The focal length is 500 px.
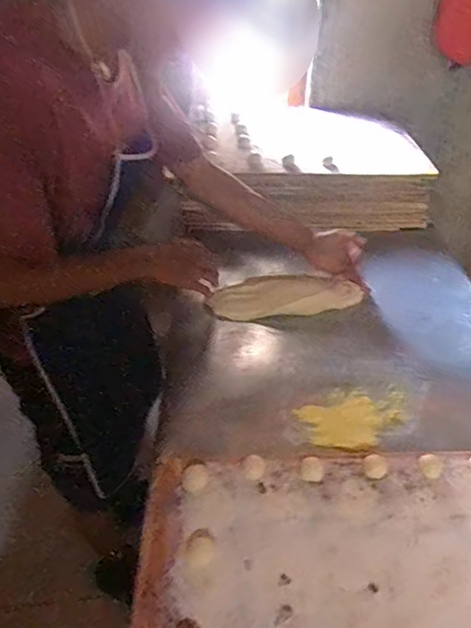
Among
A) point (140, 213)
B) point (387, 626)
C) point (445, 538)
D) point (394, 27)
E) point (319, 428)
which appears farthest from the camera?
point (394, 27)

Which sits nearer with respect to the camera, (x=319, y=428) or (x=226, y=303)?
(x=319, y=428)

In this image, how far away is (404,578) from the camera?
0.573 meters

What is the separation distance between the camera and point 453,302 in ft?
3.312

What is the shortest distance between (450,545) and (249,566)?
0.246m

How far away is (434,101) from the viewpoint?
5.451ft

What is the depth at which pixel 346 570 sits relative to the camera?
22.89 inches

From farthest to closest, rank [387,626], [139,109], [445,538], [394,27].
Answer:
1. [394,27]
2. [139,109]
3. [445,538]
4. [387,626]

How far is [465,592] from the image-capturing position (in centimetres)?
55.7

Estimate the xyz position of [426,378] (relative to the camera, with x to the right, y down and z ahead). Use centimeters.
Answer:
(33.4, 11.2, 84.3)

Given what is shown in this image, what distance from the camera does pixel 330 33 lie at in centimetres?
149.1

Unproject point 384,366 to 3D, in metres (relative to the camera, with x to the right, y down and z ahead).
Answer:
(0.264, 0.091, 0.860)

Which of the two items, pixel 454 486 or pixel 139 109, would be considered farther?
pixel 139 109

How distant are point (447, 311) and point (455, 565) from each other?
0.533m

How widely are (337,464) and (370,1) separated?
140.1cm

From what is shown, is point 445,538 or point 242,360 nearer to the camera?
point 445,538

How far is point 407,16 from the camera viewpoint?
146.8 centimetres

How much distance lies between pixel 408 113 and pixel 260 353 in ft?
4.147

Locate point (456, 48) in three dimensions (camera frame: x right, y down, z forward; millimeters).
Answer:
(717, -861, 1524)

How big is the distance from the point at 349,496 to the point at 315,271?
1.676 feet

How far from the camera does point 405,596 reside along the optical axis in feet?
1.832

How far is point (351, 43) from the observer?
1521mm

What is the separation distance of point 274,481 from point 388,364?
32.2 cm
